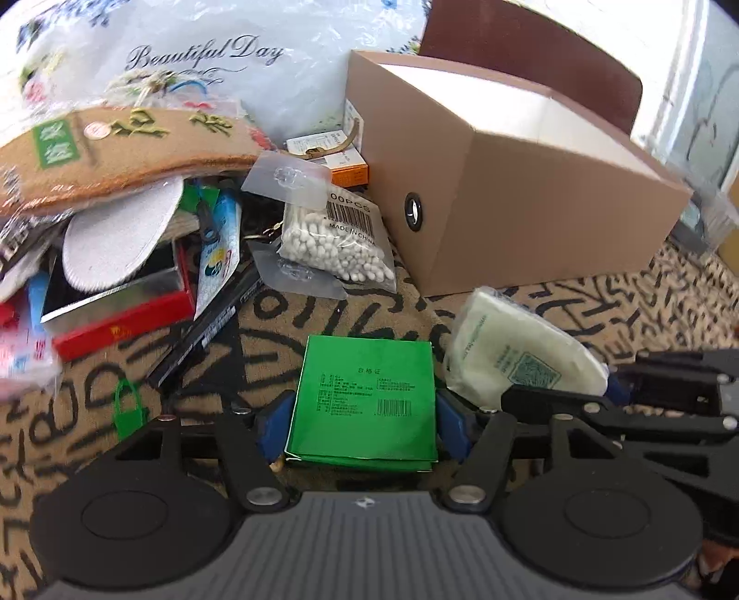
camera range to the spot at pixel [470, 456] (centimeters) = 7.4
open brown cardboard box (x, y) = [522, 185]
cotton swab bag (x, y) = [337, 240]
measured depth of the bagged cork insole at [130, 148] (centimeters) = 13.9
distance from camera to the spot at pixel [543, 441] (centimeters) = 8.6
